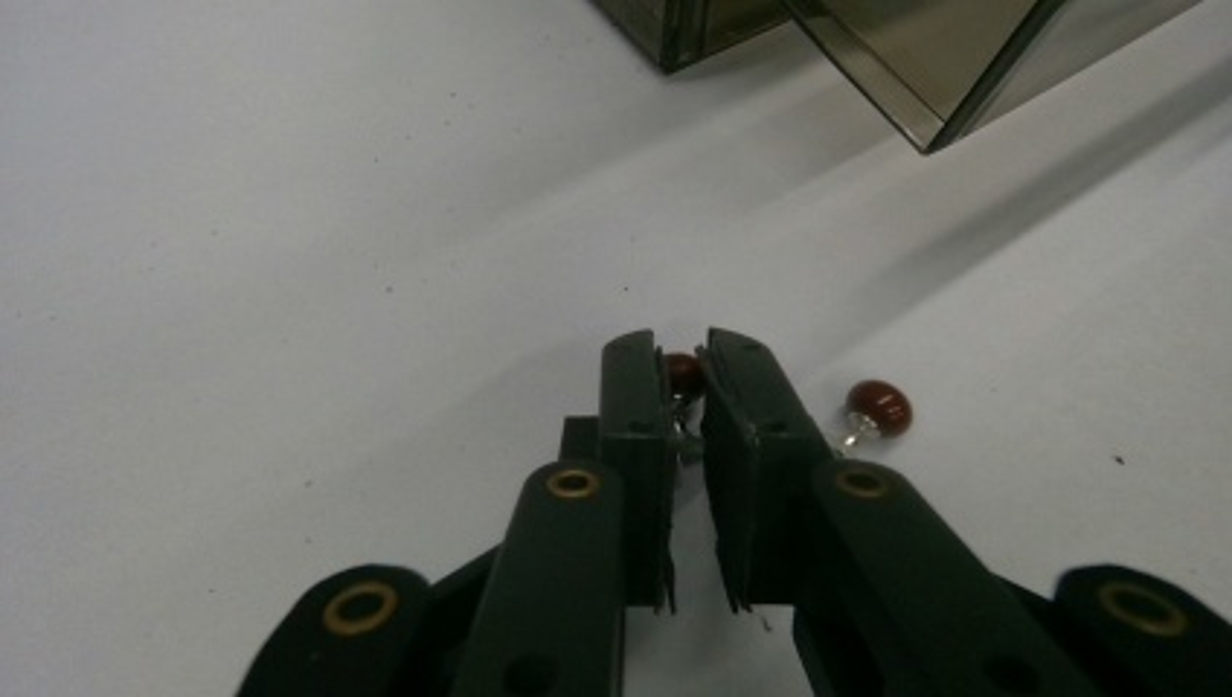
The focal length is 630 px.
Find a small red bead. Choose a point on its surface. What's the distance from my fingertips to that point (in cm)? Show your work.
Where the fingertips would meet: at (670, 390), depth ≈ 11.4 cm
Small red bead: at (878, 399), depth ≈ 10.7 cm
Forward = object depth - fingertip depth = 10.7 - 11.4 = -0.7 cm
Right of the fingertips ≈ 3.5 cm
Down from the fingertips ≈ 0.1 cm
Distance = √(forward² + right² + down²) = √((-0.7)² + 3.5² + 0.1²) = 3.6 cm
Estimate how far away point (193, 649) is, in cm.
9.7
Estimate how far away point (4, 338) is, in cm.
12.0
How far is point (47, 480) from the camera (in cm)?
10.9
